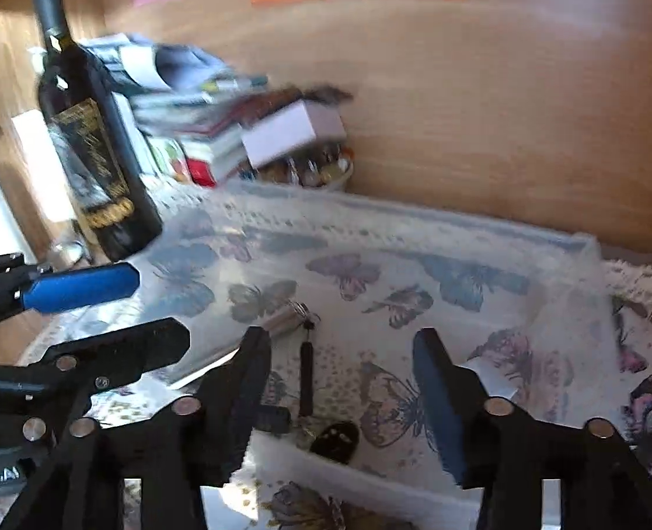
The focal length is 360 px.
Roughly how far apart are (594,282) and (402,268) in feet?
0.535

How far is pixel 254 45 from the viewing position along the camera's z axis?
319mm

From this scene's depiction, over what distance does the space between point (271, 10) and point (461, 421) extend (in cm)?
36.6

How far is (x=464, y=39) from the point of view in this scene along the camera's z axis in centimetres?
24.0

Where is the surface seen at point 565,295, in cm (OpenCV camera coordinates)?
(18.1, 2.5, 23.0)

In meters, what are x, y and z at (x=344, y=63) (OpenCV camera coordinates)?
(0.016, -0.187, 0.299)

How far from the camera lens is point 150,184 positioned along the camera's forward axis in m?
0.318

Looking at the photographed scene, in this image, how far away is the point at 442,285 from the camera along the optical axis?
25.6 cm

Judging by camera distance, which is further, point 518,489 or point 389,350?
point 389,350

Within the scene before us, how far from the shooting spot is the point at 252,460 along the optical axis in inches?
6.82

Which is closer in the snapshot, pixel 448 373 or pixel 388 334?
pixel 448 373

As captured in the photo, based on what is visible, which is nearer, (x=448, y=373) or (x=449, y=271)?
(x=448, y=373)

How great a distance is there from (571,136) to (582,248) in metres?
0.099

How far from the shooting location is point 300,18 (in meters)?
0.283

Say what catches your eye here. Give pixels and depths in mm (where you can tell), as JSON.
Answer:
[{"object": "black strap", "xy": [306, 375], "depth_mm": 212}, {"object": "dark wine bottle", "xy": [86, 138], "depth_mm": 244}, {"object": "clear plastic box", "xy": [553, 243]}, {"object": "small black fob", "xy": [334, 439], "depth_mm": 180}]

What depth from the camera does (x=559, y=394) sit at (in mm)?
176

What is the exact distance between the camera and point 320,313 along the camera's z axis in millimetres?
249

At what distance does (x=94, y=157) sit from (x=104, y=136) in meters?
0.020
